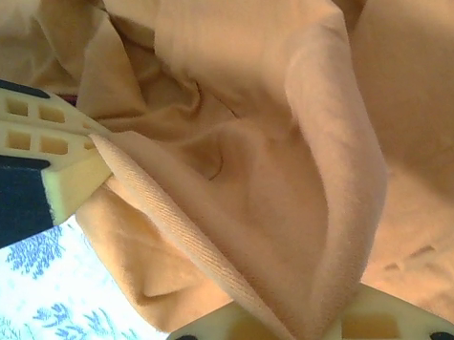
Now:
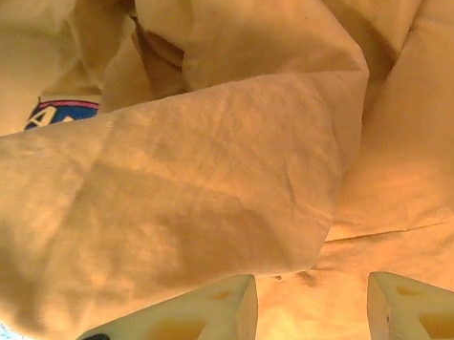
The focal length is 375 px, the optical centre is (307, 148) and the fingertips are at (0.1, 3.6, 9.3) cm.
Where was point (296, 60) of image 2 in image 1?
[271, 23]
